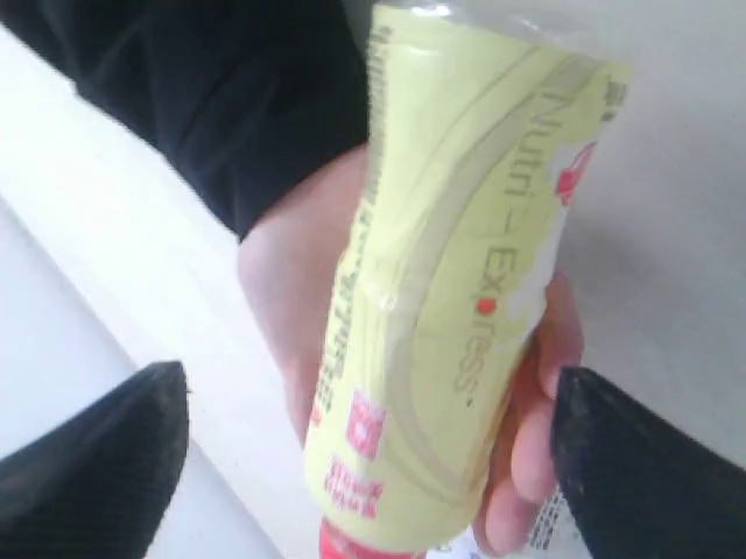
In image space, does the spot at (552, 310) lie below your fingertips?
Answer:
No.
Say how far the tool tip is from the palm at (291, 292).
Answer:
Close to 4 inches.
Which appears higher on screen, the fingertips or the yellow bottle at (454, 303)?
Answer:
The yellow bottle at (454, 303) is higher in the image.
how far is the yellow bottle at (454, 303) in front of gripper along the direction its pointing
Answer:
Looks like 1 inch.
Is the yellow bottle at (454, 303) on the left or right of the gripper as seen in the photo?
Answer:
Confirmed: right.
